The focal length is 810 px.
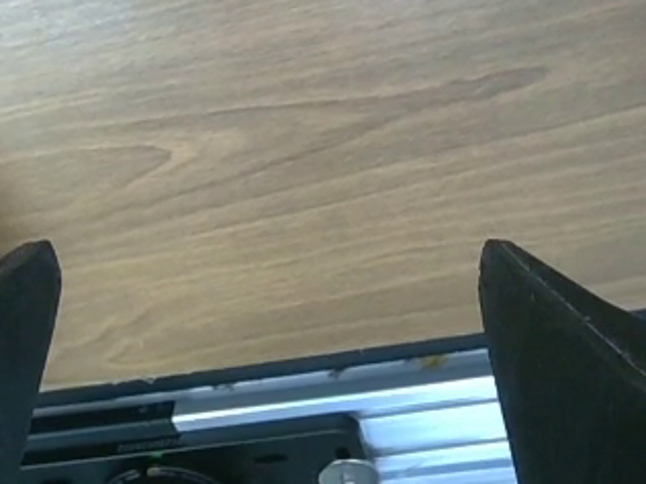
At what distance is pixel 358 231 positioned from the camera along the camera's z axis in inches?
12.43

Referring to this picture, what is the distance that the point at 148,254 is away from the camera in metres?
0.32

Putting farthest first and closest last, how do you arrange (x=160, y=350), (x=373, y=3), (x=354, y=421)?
(x=354, y=421) > (x=160, y=350) > (x=373, y=3)

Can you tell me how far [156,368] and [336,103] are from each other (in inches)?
6.28

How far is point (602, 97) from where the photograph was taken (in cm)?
27.7

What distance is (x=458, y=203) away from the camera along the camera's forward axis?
1.006 ft

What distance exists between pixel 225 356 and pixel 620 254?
0.17 metres

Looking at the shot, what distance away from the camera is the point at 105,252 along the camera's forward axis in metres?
0.32

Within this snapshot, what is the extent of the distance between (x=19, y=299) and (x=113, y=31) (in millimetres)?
155

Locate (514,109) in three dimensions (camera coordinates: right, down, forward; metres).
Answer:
(0.067, -0.047, 0.280)

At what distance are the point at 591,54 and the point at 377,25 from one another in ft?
0.24

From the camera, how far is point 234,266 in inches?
12.91

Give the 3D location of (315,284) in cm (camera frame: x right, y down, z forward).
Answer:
(-0.3, 1.7, 33.5)

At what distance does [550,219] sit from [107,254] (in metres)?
0.17

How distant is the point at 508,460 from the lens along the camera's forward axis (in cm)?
40.7

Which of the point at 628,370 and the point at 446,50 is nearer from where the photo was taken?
the point at 628,370

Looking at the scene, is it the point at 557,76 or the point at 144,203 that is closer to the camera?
the point at 557,76

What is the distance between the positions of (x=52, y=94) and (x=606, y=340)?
0.23 m

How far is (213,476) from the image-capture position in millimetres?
402

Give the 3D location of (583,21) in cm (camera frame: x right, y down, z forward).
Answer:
(8.5, -7.2, 25.8)

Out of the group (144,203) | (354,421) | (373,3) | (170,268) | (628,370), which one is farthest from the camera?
(354,421)

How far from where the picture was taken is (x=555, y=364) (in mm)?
108

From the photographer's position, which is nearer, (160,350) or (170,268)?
(170,268)
